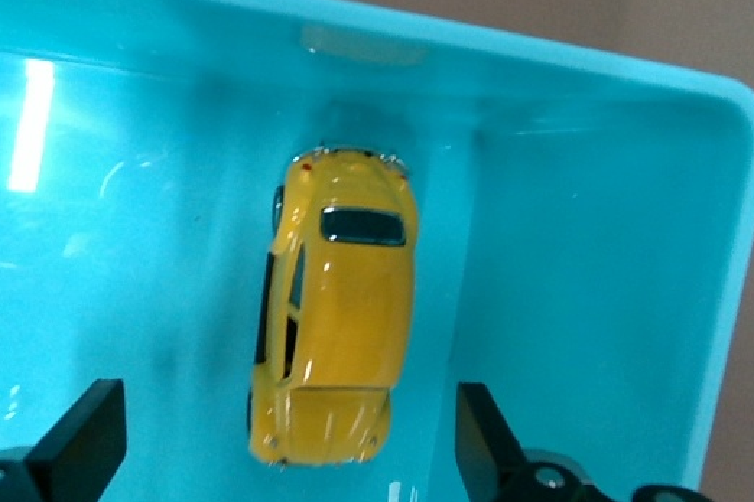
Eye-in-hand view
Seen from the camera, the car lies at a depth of 15.0 cm.
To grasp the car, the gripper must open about 4.4 cm.
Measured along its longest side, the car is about 9.2 cm.
